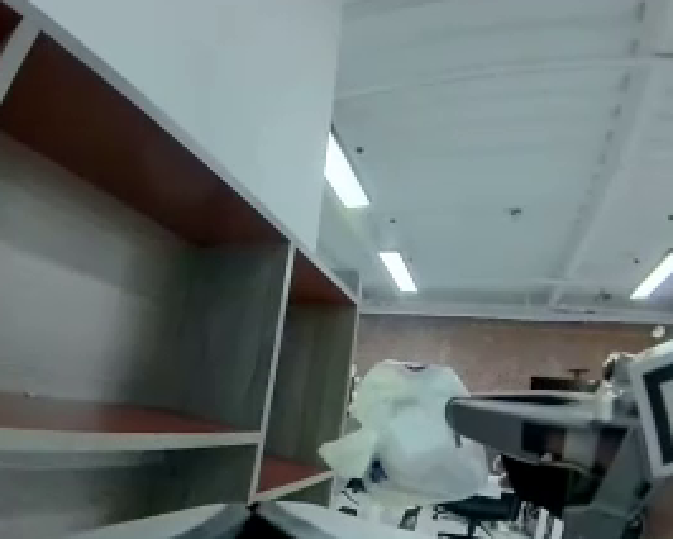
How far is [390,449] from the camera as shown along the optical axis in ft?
0.914

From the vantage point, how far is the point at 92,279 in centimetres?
30.3

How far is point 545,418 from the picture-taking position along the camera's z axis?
0.215m

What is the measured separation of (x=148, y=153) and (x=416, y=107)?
2.221 metres

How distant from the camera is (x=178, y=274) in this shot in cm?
41.2

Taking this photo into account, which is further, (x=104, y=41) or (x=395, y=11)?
(x=395, y=11)

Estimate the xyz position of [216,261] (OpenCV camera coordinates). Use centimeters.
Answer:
(-13.8, -1.1, 42.9)

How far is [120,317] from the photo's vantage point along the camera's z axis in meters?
0.331

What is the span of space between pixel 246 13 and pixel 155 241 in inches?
16.11

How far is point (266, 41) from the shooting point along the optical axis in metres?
0.602

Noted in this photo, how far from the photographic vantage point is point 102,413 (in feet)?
0.778

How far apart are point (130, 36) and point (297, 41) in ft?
1.518

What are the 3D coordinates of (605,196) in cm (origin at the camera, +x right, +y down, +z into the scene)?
(193.2, -56.0, 258.3)

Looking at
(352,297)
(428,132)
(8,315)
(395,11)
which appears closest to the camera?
(8,315)

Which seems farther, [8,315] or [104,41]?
[104,41]

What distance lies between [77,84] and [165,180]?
0.116 meters

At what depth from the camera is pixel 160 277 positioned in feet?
1.268

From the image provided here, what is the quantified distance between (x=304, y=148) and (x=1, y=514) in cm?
72.6

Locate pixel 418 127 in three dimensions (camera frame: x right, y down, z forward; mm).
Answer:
(517, -874, 2372)

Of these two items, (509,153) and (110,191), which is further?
(509,153)

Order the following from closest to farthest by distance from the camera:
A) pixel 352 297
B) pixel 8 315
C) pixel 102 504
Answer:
pixel 8 315 < pixel 102 504 < pixel 352 297

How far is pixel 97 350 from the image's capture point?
0.303 metres

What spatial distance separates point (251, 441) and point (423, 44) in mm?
2028
